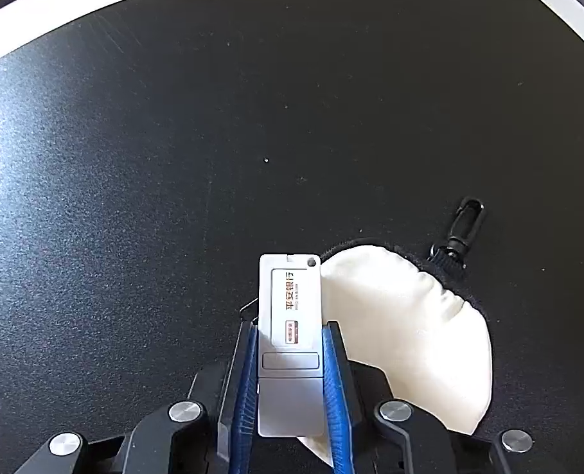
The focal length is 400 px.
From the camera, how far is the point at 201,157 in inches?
6.81

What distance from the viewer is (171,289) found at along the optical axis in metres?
0.147

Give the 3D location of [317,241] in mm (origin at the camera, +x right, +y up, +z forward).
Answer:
(10, -2, 158)

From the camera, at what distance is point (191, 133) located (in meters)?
0.178

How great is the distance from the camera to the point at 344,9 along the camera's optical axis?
8.90 inches

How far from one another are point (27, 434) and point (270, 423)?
104mm

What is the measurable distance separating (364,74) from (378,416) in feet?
0.584

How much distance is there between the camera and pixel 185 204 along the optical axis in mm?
163

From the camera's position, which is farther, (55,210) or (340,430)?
(55,210)

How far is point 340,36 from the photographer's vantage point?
0.213 meters

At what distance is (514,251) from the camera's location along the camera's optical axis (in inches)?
6.29

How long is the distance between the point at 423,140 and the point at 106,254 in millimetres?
154

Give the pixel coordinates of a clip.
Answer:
(469, 219)

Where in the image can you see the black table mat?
(221,126)

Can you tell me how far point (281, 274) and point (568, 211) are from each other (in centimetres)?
15.8

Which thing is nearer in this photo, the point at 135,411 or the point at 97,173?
the point at 135,411

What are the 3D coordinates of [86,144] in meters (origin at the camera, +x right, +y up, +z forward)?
(-0.103, 0.046, 0.175)

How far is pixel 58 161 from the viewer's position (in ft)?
0.559

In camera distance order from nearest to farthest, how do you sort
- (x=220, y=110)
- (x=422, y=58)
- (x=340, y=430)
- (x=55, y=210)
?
(x=340, y=430) → (x=55, y=210) → (x=220, y=110) → (x=422, y=58)
